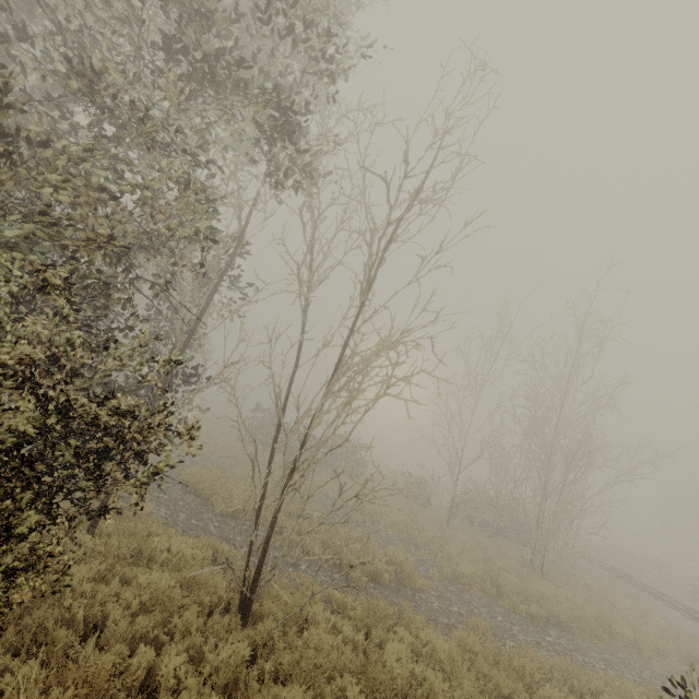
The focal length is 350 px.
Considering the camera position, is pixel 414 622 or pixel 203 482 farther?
pixel 203 482

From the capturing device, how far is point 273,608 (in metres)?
6.41

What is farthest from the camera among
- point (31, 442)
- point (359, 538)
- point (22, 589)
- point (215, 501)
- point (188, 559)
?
point (359, 538)

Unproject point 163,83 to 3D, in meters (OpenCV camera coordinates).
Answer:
(-2.42, -3.46, 4.55)

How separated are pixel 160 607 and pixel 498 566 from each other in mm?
14763

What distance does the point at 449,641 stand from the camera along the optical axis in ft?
27.1

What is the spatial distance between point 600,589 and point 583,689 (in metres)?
12.6

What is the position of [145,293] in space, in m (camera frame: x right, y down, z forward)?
(-16.38, -4.52, 28.11)

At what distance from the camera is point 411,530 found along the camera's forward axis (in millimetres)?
17359

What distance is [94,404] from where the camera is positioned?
12.9 ft

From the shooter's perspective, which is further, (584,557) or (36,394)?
(584,557)

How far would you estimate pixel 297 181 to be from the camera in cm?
669

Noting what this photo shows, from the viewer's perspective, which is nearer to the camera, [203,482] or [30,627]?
[30,627]

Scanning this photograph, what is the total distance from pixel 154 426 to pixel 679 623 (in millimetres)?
24328

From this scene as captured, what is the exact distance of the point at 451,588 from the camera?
1216cm

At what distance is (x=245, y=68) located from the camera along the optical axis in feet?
17.7

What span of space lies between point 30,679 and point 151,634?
64.6 inches

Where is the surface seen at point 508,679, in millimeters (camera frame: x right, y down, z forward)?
(3133, 6514, 6891)

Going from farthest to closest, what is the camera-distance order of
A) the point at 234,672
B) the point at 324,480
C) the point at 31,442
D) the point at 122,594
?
the point at 324,480 → the point at 122,594 → the point at 234,672 → the point at 31,442

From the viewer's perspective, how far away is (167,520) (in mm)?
9914

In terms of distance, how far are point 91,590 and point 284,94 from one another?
832 centimetres

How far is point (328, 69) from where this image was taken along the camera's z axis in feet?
20.4

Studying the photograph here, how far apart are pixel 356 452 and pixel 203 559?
20.7m
